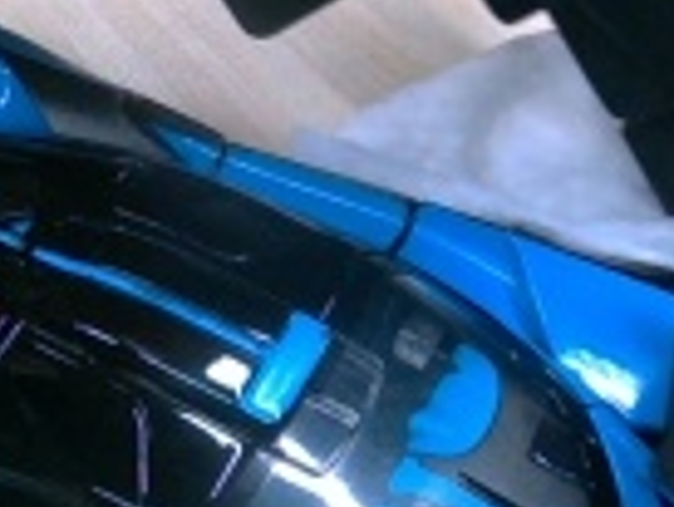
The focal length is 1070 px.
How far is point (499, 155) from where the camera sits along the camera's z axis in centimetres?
12.8

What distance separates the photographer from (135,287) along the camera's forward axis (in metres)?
0.10

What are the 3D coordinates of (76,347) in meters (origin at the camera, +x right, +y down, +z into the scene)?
(-0.025, 0.009, 0.099)

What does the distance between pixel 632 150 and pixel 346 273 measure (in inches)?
1.25

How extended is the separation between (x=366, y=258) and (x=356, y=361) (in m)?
0.01

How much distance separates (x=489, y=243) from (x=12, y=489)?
0.06m

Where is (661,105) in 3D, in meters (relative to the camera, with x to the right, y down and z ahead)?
(0.030, -0.014, 0.105)

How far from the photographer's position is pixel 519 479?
0.337 ft

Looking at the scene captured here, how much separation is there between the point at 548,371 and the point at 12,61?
0.244ft

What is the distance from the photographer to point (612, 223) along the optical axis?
0.12 meters

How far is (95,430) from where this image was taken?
9.7 centimetres

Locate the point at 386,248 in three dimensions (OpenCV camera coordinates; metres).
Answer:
(0.005, -0.001, 0.118)

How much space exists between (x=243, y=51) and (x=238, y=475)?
0.09m

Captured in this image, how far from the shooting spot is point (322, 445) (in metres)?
0.10

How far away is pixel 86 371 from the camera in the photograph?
0.323 ft

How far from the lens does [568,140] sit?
125 mm

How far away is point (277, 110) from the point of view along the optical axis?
16.5 cm
